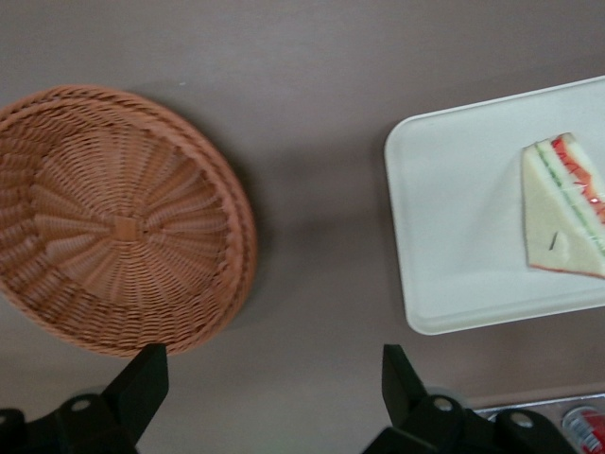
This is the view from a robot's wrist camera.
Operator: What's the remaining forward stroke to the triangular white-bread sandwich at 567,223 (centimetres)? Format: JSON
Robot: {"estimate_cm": 19.4}
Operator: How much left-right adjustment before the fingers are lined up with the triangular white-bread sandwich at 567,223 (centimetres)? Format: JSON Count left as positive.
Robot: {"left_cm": -26.7}
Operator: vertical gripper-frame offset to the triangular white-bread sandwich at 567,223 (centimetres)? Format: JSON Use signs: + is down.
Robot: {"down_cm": -2.8}
